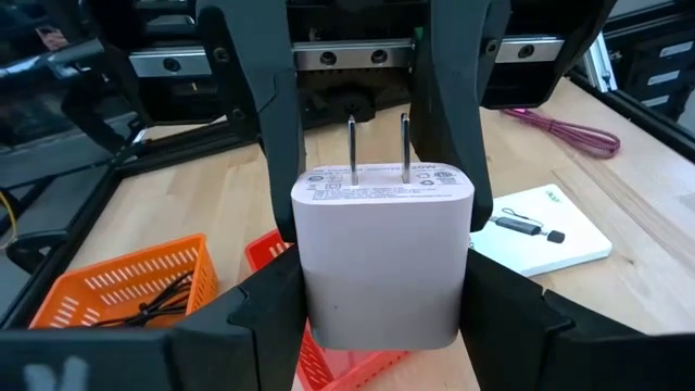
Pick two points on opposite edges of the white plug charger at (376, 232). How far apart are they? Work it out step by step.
Actual span ≈ 3.9 cm
Edges: (297, 232), (468, 232)
Apparent span = 468 - 297 = 171 px
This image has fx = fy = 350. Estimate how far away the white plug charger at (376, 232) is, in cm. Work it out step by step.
Distance = focal length * actual span / apparent span = 350 * 3.9 / 171 = 8.0 cm
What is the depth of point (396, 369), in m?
0.262
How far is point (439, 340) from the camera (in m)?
0.089
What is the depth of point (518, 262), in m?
0.291
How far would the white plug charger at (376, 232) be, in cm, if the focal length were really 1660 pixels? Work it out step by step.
Distance = focal length * actual span / apparent span = 1660 * 3.9 / 171 = 37.9 cm
